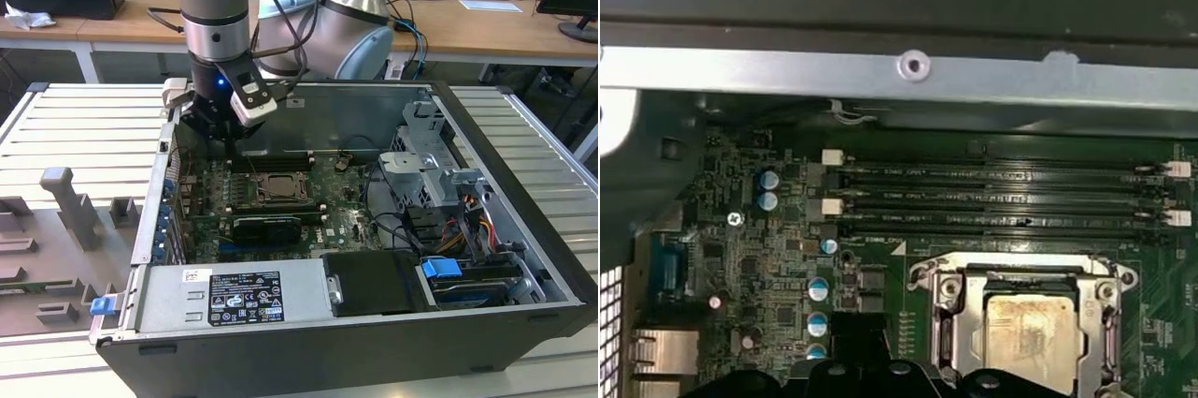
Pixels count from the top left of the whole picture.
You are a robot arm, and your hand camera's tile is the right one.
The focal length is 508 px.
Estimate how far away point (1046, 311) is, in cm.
21.6
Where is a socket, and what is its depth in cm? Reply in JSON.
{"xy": [921, 279], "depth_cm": 22.2}
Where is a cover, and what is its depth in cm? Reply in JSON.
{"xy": [1027, 276], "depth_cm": 22.0}
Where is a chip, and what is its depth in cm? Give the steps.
Position in the image: (1033, 324)
Edge pixels: (984, 340), (1080, 345)
Apparent size = √((1080 − 984)² + (345 − 340)²) = 96 px
Physical size ≈ 4.3 cm
Distance = focal length × physical size / apparent size = 508 × 4.3 / 96 = 22.8 cm
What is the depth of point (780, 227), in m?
0.22
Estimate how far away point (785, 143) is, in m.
0.23
